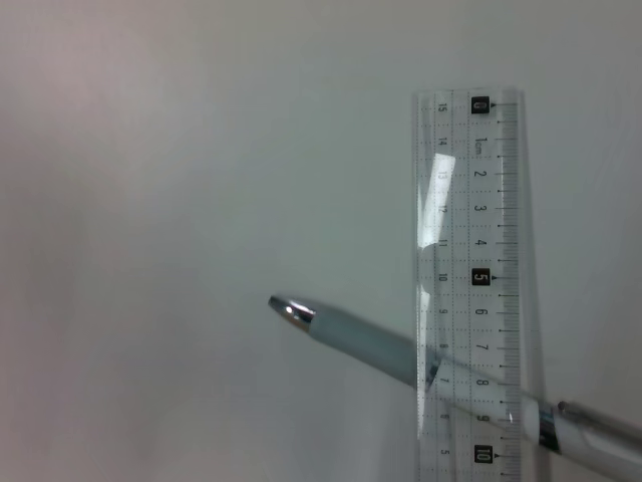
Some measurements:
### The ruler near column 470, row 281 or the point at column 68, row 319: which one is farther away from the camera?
point at column 68, row 319

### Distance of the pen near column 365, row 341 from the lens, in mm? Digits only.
192

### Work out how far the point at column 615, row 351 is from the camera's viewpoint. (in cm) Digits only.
18.0

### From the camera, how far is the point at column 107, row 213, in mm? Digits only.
219

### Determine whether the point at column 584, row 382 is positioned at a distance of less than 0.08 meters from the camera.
No

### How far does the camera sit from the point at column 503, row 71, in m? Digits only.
0.183

